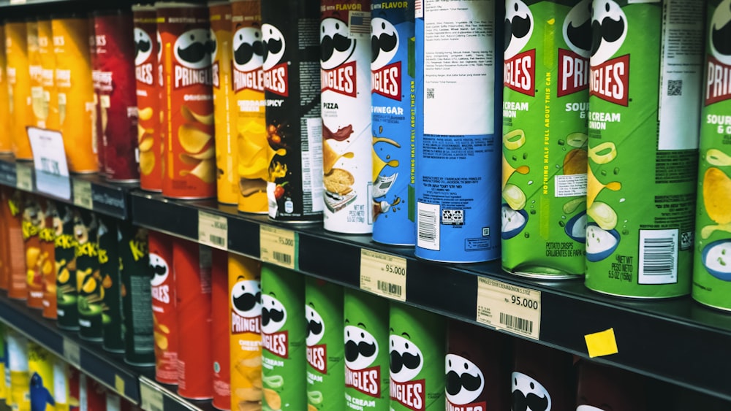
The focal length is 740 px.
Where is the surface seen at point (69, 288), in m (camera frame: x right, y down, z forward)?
(-0.82, 0.23, 2.06)

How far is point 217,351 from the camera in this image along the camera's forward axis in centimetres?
151

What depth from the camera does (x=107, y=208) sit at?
1.73 m

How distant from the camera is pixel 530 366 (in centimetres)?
92

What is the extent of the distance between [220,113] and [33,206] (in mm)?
1091

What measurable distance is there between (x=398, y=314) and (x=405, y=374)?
9cm

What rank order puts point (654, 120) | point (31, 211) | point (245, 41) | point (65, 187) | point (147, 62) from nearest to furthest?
point (654, 120) → point (245, 41) → point (147, 62) → point (65, 187) → point (31, 211)

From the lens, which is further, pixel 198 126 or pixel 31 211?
pixel 31 211

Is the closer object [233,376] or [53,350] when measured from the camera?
[233,376]

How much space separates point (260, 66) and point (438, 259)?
0.56m

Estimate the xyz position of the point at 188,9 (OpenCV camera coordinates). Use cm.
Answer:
(-35, -39, 147)

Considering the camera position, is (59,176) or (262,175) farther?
(59,176)

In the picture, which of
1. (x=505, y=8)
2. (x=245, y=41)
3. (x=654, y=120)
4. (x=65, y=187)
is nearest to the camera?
(x=654, y=120)

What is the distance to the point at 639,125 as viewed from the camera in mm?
756

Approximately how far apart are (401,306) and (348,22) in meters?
0.43

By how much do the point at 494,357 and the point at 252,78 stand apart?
66 cm

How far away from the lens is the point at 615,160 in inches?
30.6

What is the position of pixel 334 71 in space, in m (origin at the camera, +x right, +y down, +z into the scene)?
(-0.05, -0.20, 1.13)

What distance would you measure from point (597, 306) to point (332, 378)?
1.88 ft

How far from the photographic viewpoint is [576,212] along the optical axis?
2.84 feet

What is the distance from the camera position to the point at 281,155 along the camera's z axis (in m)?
1.24

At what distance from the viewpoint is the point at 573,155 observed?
0.86m

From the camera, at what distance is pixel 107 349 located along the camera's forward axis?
74.7 inches
